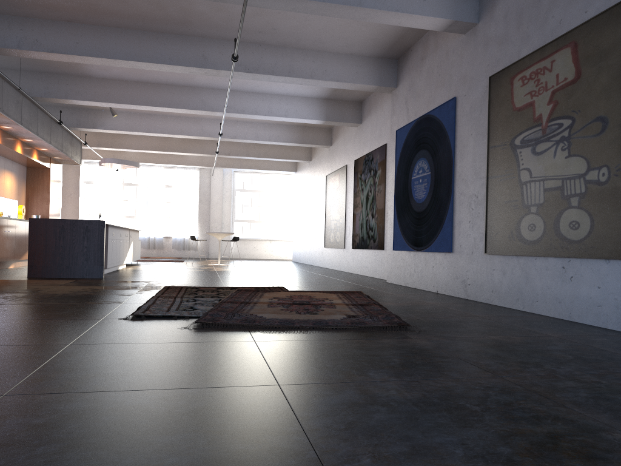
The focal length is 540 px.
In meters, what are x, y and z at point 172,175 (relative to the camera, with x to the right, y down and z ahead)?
(-6.72, -2.91, 22.44)

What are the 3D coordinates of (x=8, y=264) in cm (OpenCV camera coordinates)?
(-670, 41, 1106)

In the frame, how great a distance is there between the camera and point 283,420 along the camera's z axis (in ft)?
6.28

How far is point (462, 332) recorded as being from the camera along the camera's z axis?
4051 millimetres

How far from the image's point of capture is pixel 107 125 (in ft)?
45.3

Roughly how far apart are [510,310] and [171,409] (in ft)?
14.3

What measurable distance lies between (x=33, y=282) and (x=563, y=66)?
7.34m

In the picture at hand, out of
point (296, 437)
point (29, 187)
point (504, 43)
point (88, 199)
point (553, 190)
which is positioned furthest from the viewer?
point (88, 199)

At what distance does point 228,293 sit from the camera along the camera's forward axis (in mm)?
6480

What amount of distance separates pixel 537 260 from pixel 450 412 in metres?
3.76

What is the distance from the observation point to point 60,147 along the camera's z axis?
502 inches

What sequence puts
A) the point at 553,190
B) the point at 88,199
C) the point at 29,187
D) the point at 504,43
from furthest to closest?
the point at 88,199 > the point at 29,187 > the point at 504,43 > the point at 553,190

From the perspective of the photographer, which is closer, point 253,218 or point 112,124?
point 112,124

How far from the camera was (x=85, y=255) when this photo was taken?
885cm

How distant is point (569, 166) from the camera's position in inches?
196

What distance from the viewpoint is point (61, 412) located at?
6.37 feet

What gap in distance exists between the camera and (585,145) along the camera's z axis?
477 centimetres

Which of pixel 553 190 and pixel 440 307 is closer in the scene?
pixel 553 190

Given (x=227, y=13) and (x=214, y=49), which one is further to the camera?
(x=214, y=49)

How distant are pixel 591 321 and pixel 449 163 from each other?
3.34m

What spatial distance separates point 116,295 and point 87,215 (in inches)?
678

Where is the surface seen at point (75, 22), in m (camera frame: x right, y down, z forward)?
(-3.96, -3.42, 8.25)

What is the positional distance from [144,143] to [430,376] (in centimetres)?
1595
